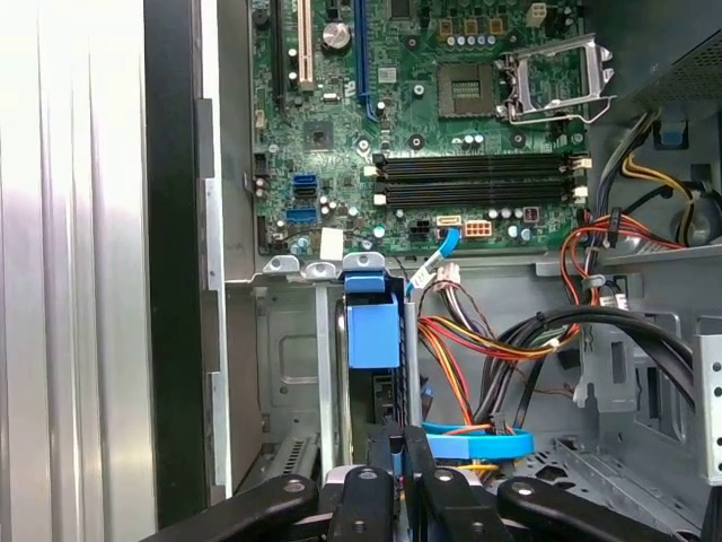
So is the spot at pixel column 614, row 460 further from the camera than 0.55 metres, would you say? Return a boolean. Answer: false
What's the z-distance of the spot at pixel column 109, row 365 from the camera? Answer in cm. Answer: 35.2 centimetres
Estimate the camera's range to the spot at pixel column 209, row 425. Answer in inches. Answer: 6.9 inches
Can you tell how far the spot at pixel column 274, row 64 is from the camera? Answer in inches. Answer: 13.2 inches
